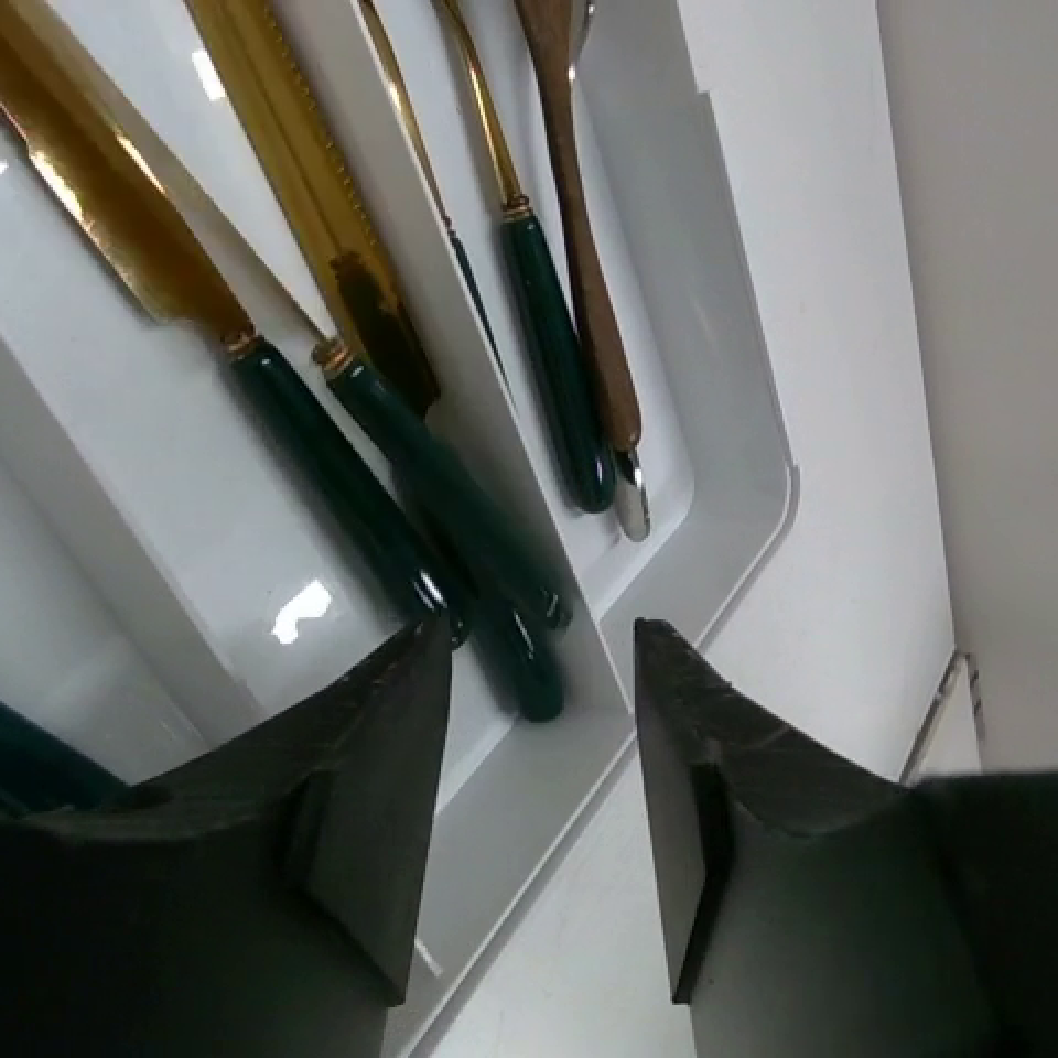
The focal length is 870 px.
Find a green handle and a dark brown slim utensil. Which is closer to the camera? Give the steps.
Green handle: pixel (560, 375), depth ~ 22.7 cm
Dark brown slim utensil: pixel (547, 38), depth ~ 19.5 cm
Comparison: 19.5 < 22.7
Answer: dark brown slim utensil
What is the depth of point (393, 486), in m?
0.196
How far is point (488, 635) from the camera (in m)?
0.220
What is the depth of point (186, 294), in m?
0.153
